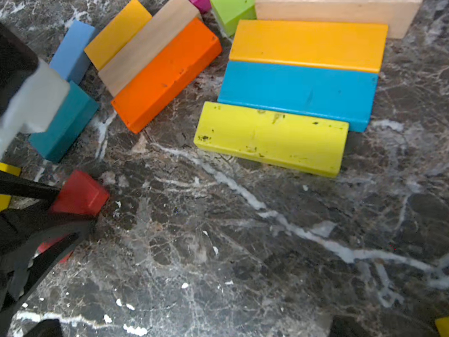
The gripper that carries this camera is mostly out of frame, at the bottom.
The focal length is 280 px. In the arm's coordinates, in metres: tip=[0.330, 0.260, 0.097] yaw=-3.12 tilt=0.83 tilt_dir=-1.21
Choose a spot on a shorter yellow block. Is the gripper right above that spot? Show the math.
Shorter yellow block: pixel (289, 140)
Going straight down, the gripper lands at: (239, 302)
Gap right in the image ≈ 0.037 m
Gap up in the image ≈ 0.087 m
Image right, in the arm's axes = (cos(yaw), sin(yaw)) = (cos(-3.12), sin(-3.12)) = (-1.000, -0.022)
Image up, in the arm's axes = (-sin(yaw), cos(yaw)) = (0.022, -1.000)
Move = gap right * image right + gap up * image up = 0.037 * (-1.000, -0.022) + 0.087 * (0.022, -1.000) = (-0.035, -0.088) m
Target = tip + move = (0.330, 0.260) + (-0.035, -0.088) = (0.295, 0.172) m
Length of the move = sqrt((-0.035)^2 + (-0.088)^2) = 0.095 m
Lined up (within 0.02 m)? 0.095 >= 0.02, so no
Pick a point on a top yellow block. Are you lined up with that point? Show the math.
Top yellow block: pixel (339, 46)
Going straight down, the gripper lands at: (239, 302)
Gap right in the image ≈ 0.071 m
Gap up in the image ≈ 0.138 m
Image right, in the arm's axes = (cos(yaw), sin(yaw)) = (cos(-3.12), sin(-3.12)) = (-1.000, -0.022)
Image up, in the arm's axes = (-sin(yaw), cos(yaw)) = (0.022, -1.000)
Move = gap right * image right + gap up * image up = 0.071 * (-1.000, -0.022) + 0.138 * (0.022, -1.000) = (-0.068, -0.140) m
Target = tip + move = (0.330, 0.260) + (-0.068, -0.140) = (0.262, 0.120) m
Length of the move = sqrt((-0.068)^2 + (-0.140)^2) = 0.156 m
Lined up (within 0.02 m)? 0.156 >= 0.02, so no
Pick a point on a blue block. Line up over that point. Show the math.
Blue block: pixel (322, 93)
Going straight down, the gripper lands at: (239, 302)
Gap right in the image ≈ 0.058 m
Gap up in the image ≈ 0.112 m
Image right, in the arm's axes = (cos(yaw), sin(yaw)) = (cos(-3.12), sin(-3.12)) = (-1.000, -0.022)
Image up, in the arm's axes = (-sin(yaw), cos(yaw)) = (0.022, -1.000)
Move = gap right * image right + gap up * image up = 0.058 * (-1.000, -0.022) + 0.112 * (0.022, -1.000) = (-0.056, -0.113) m
Target = tip + move = (0.330, 0.260) + (-0.056, -0.113) = (0.274, 0.147) m
Length of the move = sqrt((-0.056)^2 + (-0.113)^2) = 0.126 m
Lined up to begin with (within 0.02 m)? 0.126 >= 0.02, so no
